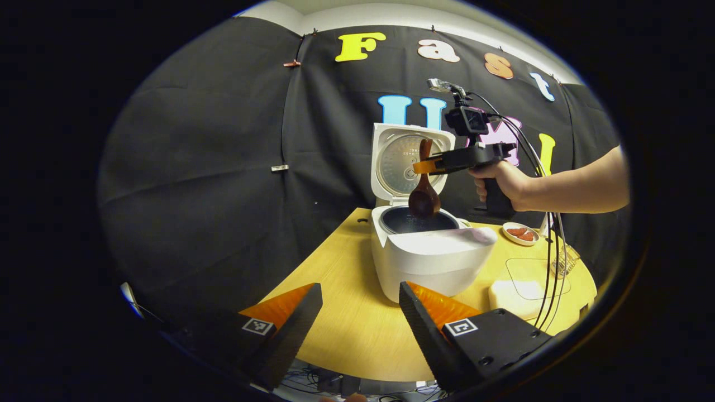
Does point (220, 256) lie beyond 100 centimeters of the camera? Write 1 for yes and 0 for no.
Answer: 0
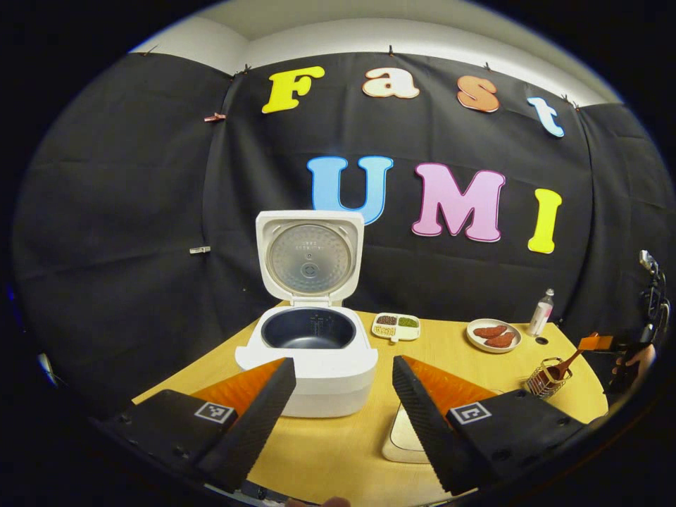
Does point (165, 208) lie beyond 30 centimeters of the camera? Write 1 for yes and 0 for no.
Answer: 1
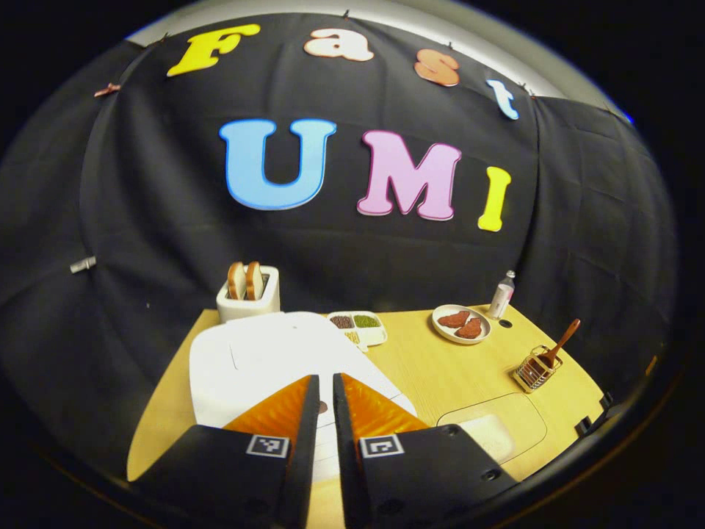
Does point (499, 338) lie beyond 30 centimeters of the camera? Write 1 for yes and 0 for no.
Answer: 1
